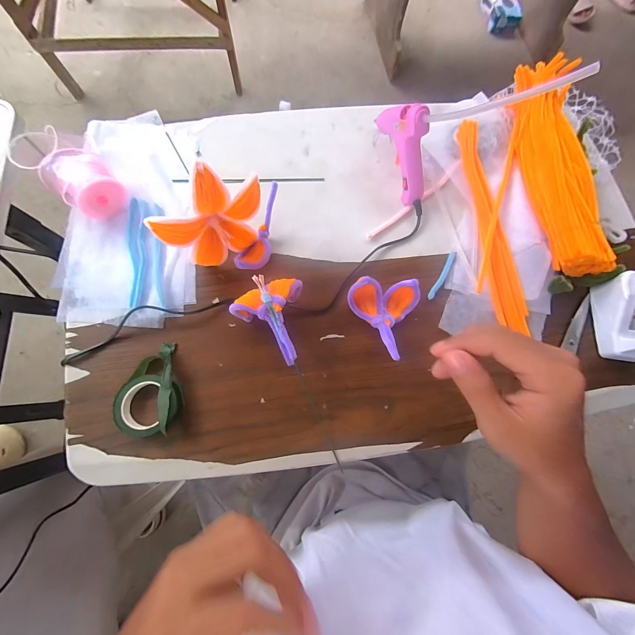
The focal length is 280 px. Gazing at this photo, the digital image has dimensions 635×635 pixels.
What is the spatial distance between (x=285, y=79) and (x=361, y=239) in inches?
51.45

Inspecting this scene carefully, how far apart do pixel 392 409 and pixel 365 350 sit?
7.2 centimetres

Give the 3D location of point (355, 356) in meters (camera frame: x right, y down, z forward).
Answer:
(0.045, 0.047, 0.337)

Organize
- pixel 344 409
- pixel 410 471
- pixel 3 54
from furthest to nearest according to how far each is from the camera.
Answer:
pixel 3 54, pixel 410 471, pixel 344 409

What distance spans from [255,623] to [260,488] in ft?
1.032

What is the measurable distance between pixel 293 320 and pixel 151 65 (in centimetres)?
161.0

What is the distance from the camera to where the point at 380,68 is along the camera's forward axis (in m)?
1.290

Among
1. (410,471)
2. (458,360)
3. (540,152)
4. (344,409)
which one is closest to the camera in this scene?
(458,360)

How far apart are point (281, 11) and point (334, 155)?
59.78 inches

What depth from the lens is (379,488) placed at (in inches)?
18.58

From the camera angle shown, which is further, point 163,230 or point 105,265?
point 105,265

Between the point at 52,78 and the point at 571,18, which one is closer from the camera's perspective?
the point at 52,78

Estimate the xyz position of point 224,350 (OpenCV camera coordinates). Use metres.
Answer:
(-0.108, 0.039, 0.330)

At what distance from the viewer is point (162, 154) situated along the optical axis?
15.05 inches

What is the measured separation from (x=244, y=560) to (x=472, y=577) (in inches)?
7.69

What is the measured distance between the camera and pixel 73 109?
109.2cm

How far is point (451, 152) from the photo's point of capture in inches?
15.85

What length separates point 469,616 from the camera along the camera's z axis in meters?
0.202

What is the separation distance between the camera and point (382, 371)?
12.99 inches

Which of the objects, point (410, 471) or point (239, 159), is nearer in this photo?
point (239, 159)

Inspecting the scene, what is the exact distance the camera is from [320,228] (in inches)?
15.00

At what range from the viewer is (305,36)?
1294 mm

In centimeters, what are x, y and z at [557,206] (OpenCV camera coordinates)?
(29.4, -13.5, 34.7)
